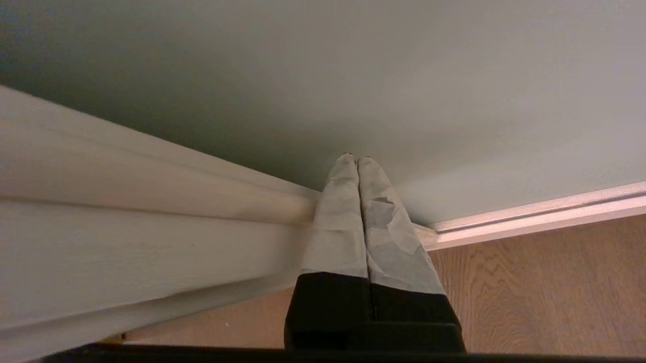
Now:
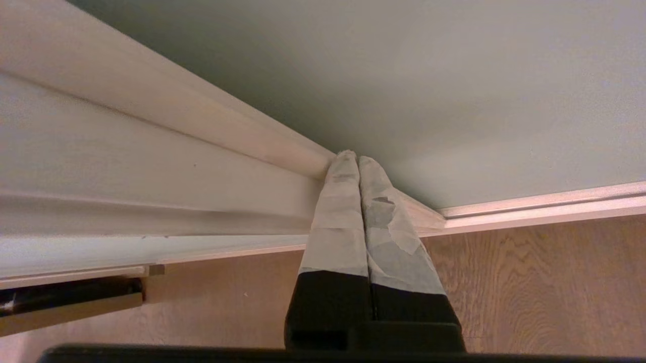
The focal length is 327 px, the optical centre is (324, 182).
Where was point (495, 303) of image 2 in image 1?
[470, 317]
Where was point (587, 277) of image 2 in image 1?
[553, 285]
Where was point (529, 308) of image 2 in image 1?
[502, 320]
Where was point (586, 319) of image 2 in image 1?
[556, 327]
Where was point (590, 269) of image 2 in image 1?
[555, 278]
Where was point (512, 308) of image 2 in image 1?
[486, 321]
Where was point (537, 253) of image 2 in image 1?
[505, 265]
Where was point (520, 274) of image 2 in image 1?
[491, 287]
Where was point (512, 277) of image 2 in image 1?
[484, 290]
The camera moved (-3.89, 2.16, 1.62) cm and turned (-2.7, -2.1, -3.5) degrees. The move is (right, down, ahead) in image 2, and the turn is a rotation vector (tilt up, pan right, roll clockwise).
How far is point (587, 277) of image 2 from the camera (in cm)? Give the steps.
In image 1: (553, 285)
Lens distortion: small
With the camera's turn undone = (553, 285) rotated by (2.7, 2.1, 3.5) degrees = (561, 285)
Parallax in x = 561 - 587 = -26 px
Pixels from centre = 561 - 324 = 237 px
Depth = (focal length * move right - pixels from centre * move ahead) / parallax = (327 * (-3.89) - 237 * 1.62) / (-26) = (-1272.03 - 383.94) / (-26) = -1655.97 / (-26) = 63.7 cm
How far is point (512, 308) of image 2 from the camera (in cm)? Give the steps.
In image 1: (486, 321)
Lens distortion: small
With the camera's turn undone = (486, 321) rotated by (2.7, 2.1, 3.5) degrees = (489, 315)
Parallax in x = 489 - 512 = -23 px
Pixels from centre = 489 - 324 = 165 px
Depth = (focal length * move right - pixels from centre * move ahead) / parallax = (327 * (-3.89) - 165 * 1.62) / (-23) = (-1272.03 - 267.3) / (-23) = -1539.33 / (-23) = 66.9 cm
